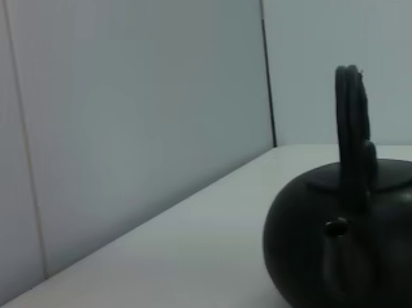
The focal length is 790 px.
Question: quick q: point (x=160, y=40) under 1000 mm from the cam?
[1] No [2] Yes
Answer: [2]

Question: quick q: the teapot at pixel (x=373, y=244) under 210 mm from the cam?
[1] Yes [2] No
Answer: [2]

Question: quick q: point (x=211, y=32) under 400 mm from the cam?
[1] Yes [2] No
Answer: [2]

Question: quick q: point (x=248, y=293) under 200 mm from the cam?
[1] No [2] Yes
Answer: [1]

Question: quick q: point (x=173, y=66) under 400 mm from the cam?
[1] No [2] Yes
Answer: [1]

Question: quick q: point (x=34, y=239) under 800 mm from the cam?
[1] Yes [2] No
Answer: [1]

